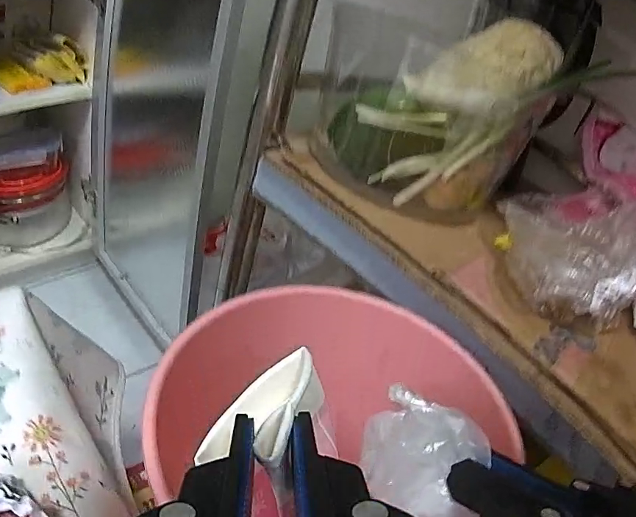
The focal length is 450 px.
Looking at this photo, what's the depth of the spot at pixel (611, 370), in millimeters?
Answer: around 294 mm
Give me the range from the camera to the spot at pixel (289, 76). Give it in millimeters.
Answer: around 407 mm
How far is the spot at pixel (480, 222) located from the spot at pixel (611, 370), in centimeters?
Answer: around 19.4 cm
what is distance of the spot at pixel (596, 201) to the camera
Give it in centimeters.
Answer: around 35.3 cm
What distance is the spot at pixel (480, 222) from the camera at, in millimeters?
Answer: around 432 mm
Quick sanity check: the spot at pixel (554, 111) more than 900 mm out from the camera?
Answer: no
